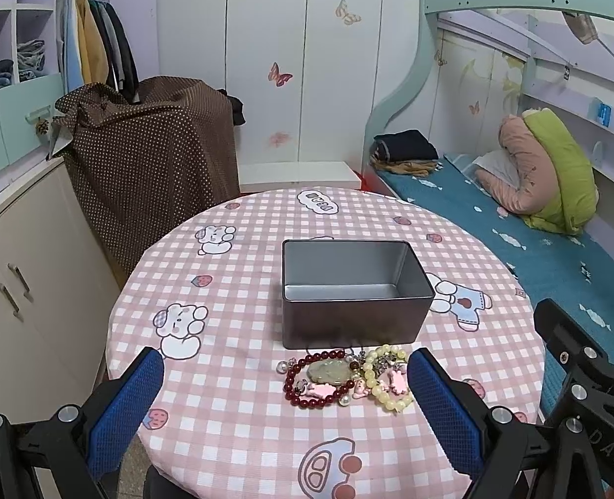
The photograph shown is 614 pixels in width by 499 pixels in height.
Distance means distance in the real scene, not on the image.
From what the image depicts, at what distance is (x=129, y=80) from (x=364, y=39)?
118.7cm

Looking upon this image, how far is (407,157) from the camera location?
4.766 feet

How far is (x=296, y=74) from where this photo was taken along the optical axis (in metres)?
1.383

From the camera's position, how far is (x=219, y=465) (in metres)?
0.186

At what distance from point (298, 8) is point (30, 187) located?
4.616 ft

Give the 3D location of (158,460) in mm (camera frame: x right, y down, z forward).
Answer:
(-119, 172, 181)

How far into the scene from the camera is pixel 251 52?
1.278 meters

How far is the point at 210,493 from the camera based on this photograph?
0.164 meters

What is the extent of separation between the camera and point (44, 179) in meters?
0.618

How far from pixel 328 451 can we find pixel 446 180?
157.0 centimetres

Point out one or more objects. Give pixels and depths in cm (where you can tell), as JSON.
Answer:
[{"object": "round table", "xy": [236, 441], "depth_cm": 20.6}, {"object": "pale yellow bead bracelet", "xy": [389, 386]}, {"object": "dark red bead bracelet", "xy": [310, 381]}, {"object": "open grey metal tin", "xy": [355, 293]}]

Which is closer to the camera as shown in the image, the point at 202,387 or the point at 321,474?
the point at 321,474

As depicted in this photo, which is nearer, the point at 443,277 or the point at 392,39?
the point at 443,277

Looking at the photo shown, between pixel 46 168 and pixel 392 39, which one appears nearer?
pixel 46 168

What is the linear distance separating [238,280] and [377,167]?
133.5cm

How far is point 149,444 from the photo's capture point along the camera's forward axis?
0.624 ft

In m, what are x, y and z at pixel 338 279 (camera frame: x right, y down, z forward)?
(0.039, 0.036, 0.366)

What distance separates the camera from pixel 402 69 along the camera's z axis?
4.654ft
